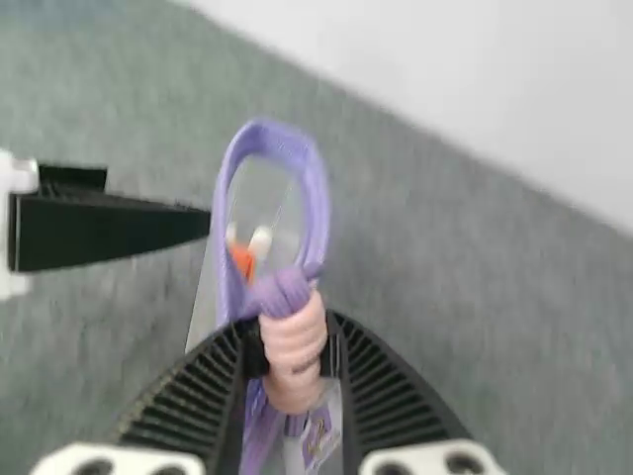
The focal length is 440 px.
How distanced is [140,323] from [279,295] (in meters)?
0.268

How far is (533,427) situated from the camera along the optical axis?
1.238ft

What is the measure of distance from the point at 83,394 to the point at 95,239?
0.670 ft

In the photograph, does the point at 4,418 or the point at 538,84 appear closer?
the point at 4,418

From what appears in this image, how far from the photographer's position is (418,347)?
15.20 inches

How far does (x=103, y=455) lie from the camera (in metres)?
0.069

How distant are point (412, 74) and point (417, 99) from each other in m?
0.030

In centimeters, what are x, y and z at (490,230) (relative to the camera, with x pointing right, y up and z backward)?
(17.2, 0.9, -46.8)

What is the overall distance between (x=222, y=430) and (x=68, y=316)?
0.994 ft

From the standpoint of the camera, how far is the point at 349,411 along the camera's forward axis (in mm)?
89

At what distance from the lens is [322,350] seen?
0.117m

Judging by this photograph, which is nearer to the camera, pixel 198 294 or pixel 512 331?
pixel 198 294

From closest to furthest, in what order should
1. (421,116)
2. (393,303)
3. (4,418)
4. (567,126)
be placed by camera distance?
(4,418)
(393,303)
(567,126)
(421,116)

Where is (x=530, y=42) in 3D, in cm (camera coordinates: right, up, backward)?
(18.9, 18.1, -41.3)

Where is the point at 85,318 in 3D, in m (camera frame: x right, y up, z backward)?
(-0.178, -0.059, -0.333)

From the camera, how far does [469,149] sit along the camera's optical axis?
52.1 cm

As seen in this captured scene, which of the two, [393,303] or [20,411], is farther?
[393,303]

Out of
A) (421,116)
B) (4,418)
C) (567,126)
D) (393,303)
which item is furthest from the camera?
(421,116)

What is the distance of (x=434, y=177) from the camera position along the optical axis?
487 mm

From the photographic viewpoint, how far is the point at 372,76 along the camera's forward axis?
0.502m

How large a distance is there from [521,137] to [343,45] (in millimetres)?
217

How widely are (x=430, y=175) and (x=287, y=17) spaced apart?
9.20 inches

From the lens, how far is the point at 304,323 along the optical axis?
0.111 metres
